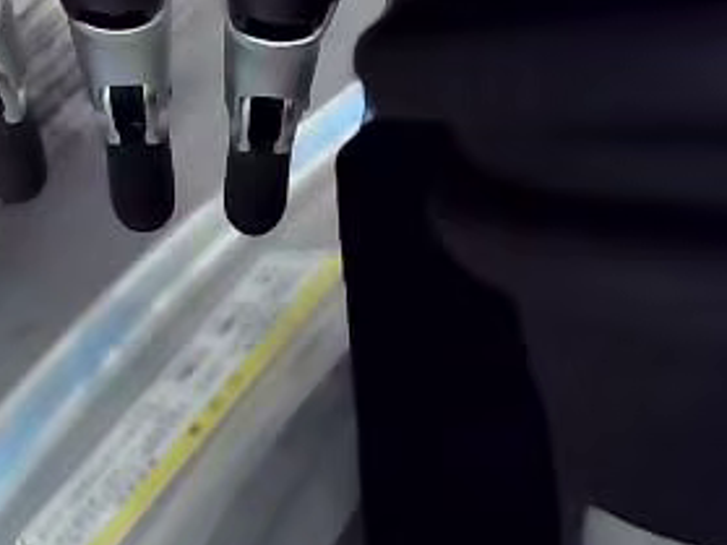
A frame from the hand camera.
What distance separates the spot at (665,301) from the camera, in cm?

approx. 5.3 centimeters

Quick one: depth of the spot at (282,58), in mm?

approx. 150 millimeters

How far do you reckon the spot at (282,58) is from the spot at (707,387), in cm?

approx. 11.3 centimeters

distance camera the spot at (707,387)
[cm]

approx. 5.6 centimeters

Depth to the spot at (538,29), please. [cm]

approx. 4.7 centimeters

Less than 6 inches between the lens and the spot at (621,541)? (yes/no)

yes

